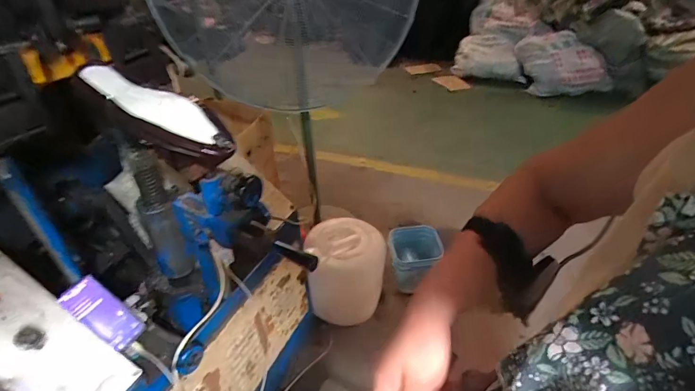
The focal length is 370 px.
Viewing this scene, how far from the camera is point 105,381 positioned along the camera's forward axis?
0.644 meters

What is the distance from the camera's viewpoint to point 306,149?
1519 millimetres

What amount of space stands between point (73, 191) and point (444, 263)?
34.30 inches

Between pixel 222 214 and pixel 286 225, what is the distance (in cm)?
40.6

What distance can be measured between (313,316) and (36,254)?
2.867 ft

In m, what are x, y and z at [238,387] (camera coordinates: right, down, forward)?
(-0.275, 0.486, 0.944)

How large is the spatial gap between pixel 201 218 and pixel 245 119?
3.260 ft

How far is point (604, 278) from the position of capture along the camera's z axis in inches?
10.00

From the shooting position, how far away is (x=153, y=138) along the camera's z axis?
486 millimetres

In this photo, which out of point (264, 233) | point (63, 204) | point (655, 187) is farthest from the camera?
point (63, 204)

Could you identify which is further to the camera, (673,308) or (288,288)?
(288,288)

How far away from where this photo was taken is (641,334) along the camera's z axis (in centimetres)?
18.5

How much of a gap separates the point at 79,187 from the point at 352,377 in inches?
40.59

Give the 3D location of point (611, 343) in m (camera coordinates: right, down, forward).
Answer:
(0.140, 0.078, 0.198)

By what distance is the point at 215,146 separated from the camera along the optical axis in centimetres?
49.7

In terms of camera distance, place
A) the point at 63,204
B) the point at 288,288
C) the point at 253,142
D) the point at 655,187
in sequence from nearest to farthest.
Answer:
the point at 655,187 < the point at 63,204 < the point at 288,288 < the point at 253,142

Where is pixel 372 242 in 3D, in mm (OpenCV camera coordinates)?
(95, 177, 1407)

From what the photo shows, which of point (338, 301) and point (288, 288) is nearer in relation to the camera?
point (288, 288)

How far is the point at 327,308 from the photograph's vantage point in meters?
1.369

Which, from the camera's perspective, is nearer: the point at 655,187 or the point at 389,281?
the point at 655,187

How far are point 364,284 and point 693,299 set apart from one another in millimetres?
1264

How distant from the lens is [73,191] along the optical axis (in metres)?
0.864

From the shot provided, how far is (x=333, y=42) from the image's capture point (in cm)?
233.9
